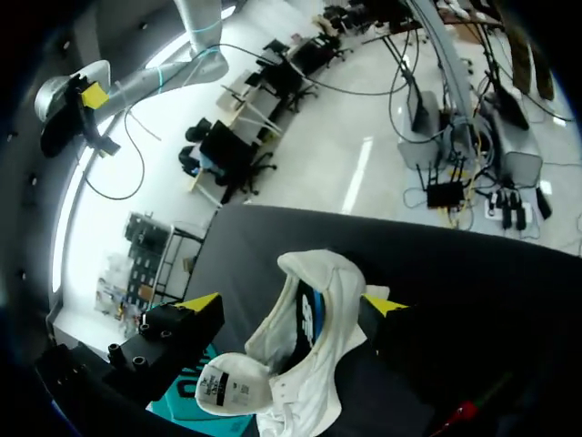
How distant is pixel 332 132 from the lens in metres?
1.770

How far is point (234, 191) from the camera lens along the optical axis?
2988mm

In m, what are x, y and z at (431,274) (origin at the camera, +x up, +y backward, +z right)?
(-0.054, -0.160, 0.149)

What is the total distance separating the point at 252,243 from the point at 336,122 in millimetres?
1833

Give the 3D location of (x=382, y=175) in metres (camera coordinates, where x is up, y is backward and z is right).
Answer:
(0.312, -1.119, 0.586)

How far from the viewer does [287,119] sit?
2834 millimetres

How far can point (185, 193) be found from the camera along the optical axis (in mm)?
2635

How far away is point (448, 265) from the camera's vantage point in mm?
149

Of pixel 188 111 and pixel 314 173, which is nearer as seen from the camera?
pixel 314 173

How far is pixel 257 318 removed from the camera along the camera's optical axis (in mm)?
322

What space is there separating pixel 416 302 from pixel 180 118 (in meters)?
3.414

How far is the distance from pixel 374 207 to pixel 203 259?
37.87 inches

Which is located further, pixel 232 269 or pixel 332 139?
pixel 332 139

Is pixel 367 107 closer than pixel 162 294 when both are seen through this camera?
Yes

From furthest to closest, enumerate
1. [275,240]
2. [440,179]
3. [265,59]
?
1. [265,59]
2. [440,179]
3. [275,240]

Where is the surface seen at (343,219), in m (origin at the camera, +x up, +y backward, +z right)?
(0.005, -0.283, 0.078)

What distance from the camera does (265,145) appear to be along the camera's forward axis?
9.745ft

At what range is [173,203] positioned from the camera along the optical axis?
253.4 centimetres

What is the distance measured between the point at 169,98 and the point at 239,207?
3120 millimetres

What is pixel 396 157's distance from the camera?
1075 mm

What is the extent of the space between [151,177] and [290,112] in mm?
2493

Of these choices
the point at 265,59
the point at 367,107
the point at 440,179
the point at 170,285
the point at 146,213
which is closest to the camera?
the point at 440,179

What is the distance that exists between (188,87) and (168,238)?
2.498m
